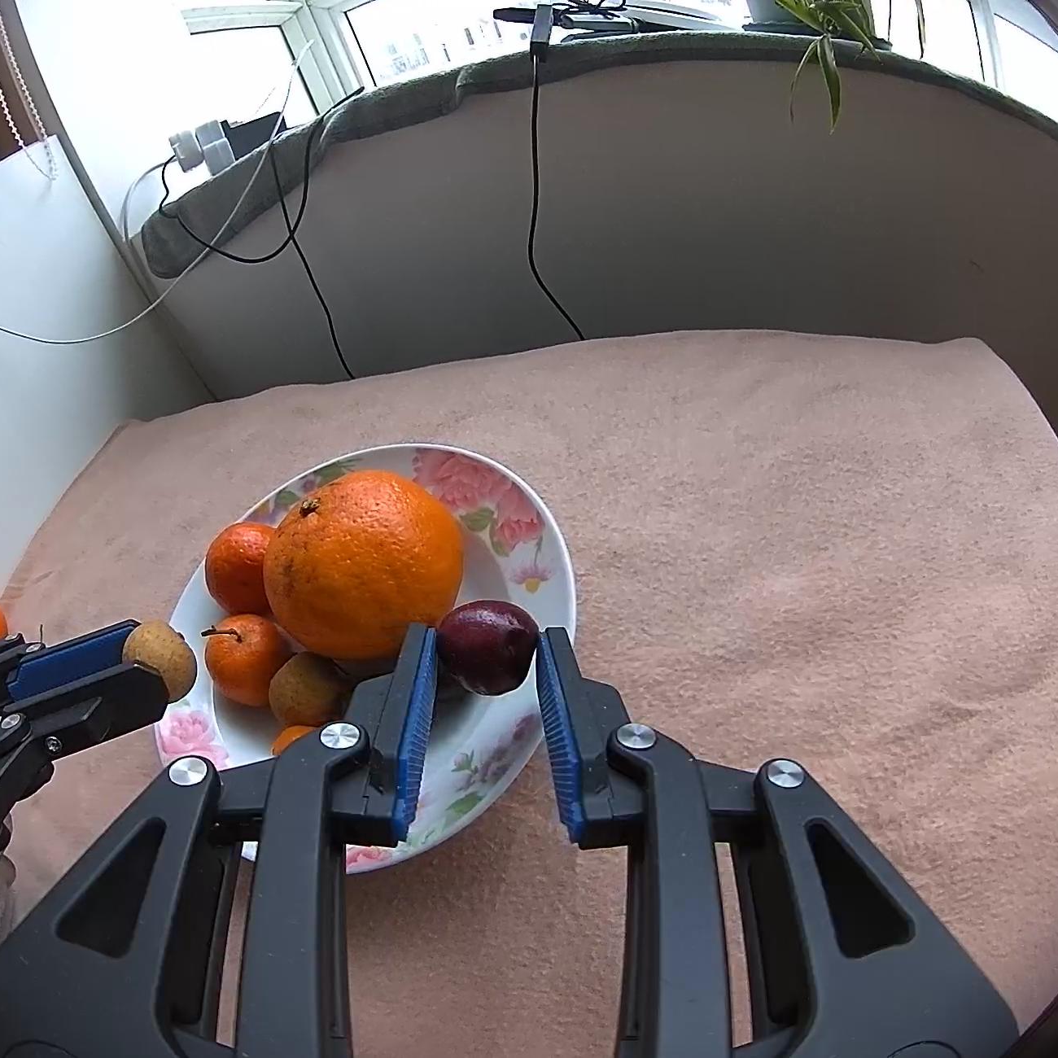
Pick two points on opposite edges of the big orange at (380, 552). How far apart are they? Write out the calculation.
Actual size: about 6.9 cm
Edge pixels: (280, 624), (445, 507)
Size in pixels = sqrt((445 - 280)^2 + (624 - 507)^2) = 202 px
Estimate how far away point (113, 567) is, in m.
0.300
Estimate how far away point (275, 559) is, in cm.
16.1
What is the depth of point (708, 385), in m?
0.235
